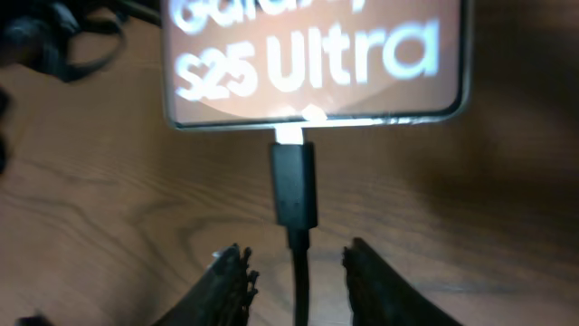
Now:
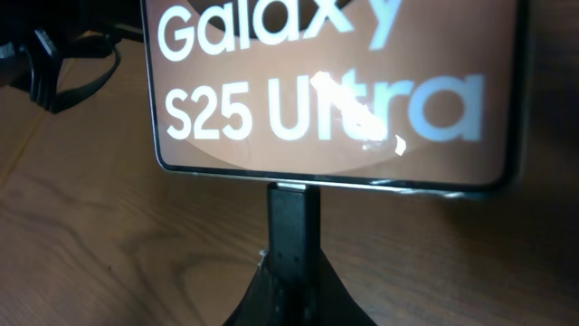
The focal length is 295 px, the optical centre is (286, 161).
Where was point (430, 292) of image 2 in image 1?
[428, 231]
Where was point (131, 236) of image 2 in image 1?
[136, 208]
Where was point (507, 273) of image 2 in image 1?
[500, 206]
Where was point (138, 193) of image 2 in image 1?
[140, 166]
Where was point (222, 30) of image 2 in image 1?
moved
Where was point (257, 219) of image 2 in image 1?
[258, 180]
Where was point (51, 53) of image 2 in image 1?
moved
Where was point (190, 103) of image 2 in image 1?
moved
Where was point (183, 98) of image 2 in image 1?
moved
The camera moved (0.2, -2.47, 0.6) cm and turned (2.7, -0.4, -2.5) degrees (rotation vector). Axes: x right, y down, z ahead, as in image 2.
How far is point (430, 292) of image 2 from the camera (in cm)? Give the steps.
In image 1: (428, 231)
Lens distortion: small
Corrected for the turn = (428, 231) rotated by (-2.7, 0.4, 2.5) degrees = (429, 252)
Shift in y = 252 − 292 = -40 px
Pixels from centre = 252 − 161 = 91 px
Depth = (focal length × move down − pixels from centre × move ahead) / shift = (295 × (-2.47) − 91 × 0.6) / (-40) = (-728.65 − 54.6) / (-40) = -783.25 / (-40) = 19.6 cm
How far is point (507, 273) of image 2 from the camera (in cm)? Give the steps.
In image 1: (500, 206)
Lens distortion: small
Corrected for the turn = (500, 206) rotated by (-2.7, 0.4, 2.5) degrees = (503, 230)
Shift in y = 230 − 273 = -43 px
Pixels from centre = 230 − 161 = 69 px
Depth = (focal length × move down − pixels from centre × move ahead) / shift = (295 × (-2.47) − 69 × 0.6) / (-43) = (-728.65 − 41.4) / (-43) = -770.05 / (-43) = 17.9 cm
